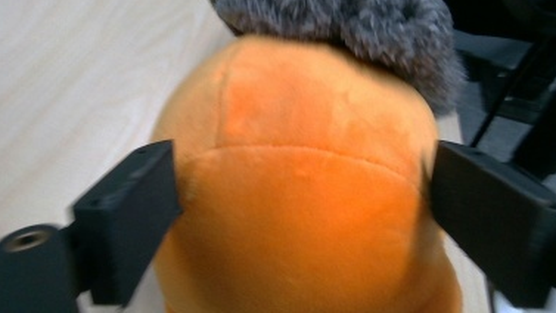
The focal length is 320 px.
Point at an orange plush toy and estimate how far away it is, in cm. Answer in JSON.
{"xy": [297, 120], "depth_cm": 8.6}
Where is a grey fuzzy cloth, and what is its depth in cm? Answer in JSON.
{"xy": [338, 3], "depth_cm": 11.2}
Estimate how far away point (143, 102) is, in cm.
22.3
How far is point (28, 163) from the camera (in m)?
0.187
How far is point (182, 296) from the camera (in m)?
0.097
